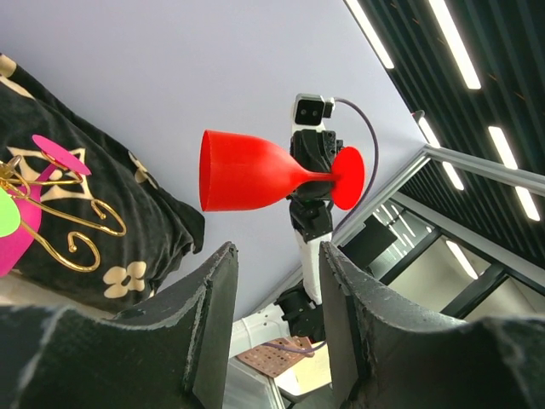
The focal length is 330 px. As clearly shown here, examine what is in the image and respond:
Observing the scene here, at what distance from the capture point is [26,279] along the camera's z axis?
2.144ft

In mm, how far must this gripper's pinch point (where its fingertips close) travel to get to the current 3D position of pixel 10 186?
303

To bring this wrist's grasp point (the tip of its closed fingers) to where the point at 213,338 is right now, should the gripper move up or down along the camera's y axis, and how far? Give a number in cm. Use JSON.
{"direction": "down", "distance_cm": 2.0}

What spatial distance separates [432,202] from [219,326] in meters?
5.284

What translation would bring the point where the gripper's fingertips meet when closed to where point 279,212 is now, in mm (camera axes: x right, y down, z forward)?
(7, 3, 821)

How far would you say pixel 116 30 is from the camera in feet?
2.226

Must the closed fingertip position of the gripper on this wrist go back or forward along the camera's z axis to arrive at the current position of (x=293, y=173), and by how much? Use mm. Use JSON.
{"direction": "forward", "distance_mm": 195}

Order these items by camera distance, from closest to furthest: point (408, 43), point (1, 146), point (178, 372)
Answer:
point (178, 372) < point (1, 146) < point (408, 43)

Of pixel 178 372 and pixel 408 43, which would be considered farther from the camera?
pixel 408 43

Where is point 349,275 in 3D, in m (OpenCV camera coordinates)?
(0.022, 0.021, 0.101)

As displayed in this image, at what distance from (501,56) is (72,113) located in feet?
7.853

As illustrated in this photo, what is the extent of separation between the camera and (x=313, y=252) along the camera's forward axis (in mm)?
635

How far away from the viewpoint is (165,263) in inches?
30.73

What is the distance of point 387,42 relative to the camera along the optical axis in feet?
9.342

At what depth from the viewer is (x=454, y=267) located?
13.951 feet

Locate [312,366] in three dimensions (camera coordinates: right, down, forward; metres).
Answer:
(0.229, 1.051, 2.151)

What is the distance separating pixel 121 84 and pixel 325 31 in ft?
1.618

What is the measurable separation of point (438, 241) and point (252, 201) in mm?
4732

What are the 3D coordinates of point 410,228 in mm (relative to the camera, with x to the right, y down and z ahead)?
(1989, 354, 4954)

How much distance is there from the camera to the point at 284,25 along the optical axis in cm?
77.3

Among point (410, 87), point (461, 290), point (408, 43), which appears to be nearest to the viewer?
point (408, 43)

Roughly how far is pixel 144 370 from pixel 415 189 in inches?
212.95

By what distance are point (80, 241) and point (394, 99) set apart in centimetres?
85.6

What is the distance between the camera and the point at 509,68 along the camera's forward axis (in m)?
2.072

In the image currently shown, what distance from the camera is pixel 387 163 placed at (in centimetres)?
101.3

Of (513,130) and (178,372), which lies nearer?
(178,372)

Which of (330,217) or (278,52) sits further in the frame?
(278,52)
